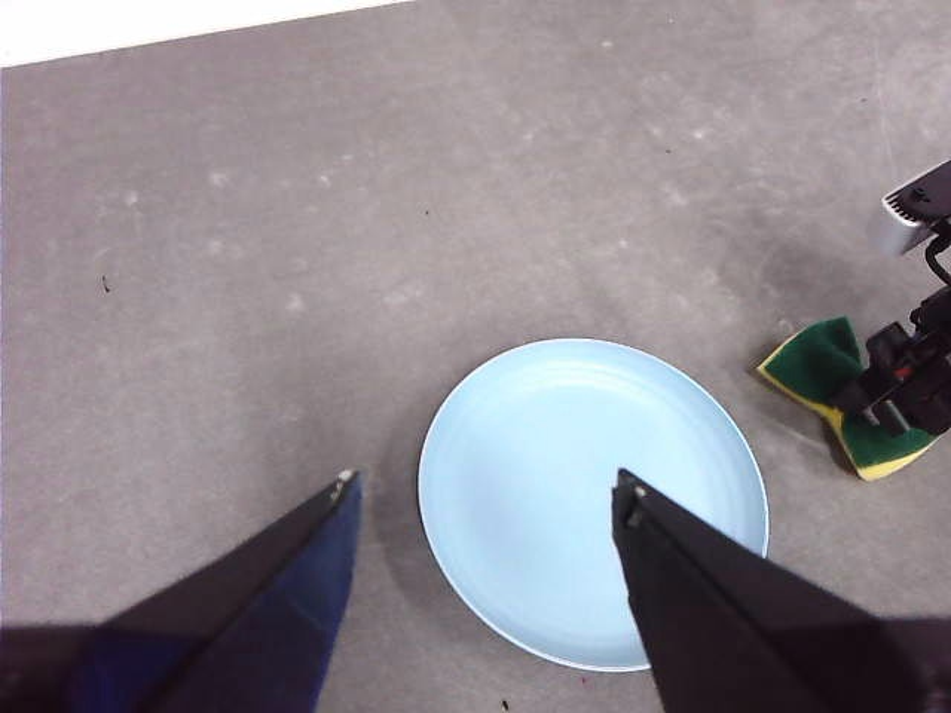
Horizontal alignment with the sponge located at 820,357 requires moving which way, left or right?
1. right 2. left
1.
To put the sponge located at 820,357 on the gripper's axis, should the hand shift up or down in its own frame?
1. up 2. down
2.
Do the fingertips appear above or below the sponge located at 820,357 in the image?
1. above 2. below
2.
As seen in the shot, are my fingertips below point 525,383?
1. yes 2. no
1.
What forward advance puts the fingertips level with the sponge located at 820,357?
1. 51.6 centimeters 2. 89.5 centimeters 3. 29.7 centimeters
3.
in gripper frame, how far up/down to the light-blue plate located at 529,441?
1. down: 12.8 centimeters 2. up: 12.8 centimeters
1.
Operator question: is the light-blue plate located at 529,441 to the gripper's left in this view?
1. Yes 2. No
2.
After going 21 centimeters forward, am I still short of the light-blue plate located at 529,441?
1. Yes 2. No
1.
